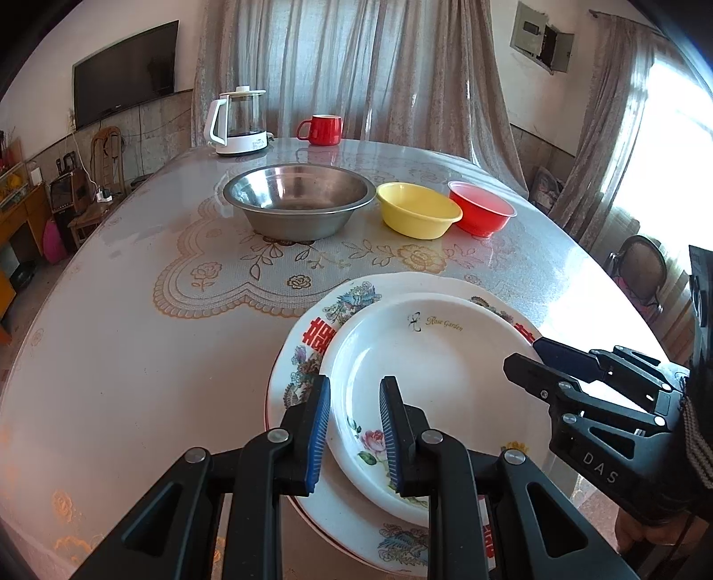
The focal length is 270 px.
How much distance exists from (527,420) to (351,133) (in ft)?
6.428

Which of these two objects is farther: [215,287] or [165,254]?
[165,254]

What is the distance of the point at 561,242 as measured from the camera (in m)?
0.448

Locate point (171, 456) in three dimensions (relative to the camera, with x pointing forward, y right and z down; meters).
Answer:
(0.122, -0.112, 0.088)

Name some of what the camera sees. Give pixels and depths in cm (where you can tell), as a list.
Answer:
- larger patterned plate (352, 303): 18.0 cm
- kettle (238, 121): 48.3 cm
- yellow bowl (419, 215)
- red bowl (481, 213): 32.7 cm
- bench (133, 339): 17.2 cm
- white plate (428, 379): 17.3 cm

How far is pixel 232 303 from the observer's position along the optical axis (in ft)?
0.708

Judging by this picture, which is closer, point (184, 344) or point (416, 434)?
point (416, 434)

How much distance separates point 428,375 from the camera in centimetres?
17.4

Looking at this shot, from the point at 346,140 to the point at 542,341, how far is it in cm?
80.5

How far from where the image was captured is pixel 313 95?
1333 mm

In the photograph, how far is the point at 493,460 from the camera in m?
0.069

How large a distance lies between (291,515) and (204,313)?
0.167m

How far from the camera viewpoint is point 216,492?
0.061 meters

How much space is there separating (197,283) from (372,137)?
1.829 m

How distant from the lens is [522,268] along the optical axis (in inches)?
12.94

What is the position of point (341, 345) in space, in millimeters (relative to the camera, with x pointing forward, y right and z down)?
(152, -7, 18)

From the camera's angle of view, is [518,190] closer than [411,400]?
No

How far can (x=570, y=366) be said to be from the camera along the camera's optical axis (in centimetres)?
13.6
